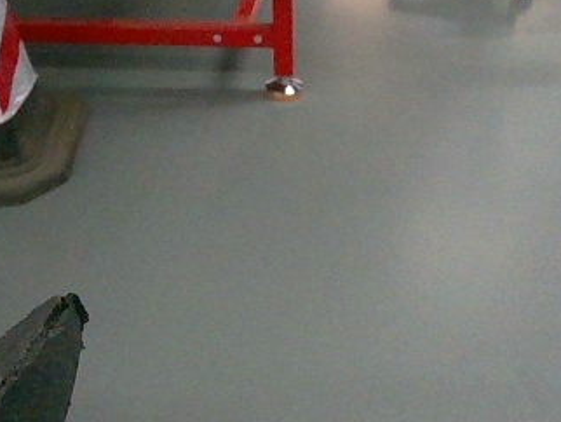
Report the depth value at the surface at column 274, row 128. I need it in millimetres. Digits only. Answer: 1338
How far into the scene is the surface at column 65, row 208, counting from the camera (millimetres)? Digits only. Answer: 1129
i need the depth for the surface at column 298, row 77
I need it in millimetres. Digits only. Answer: 1517
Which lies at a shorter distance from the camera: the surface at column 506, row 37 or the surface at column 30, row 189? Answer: surface at column 30, row 189
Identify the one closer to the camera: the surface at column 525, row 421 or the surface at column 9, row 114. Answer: surface at column 525, row 421
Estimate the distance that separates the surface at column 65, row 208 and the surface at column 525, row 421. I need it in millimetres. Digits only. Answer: 742
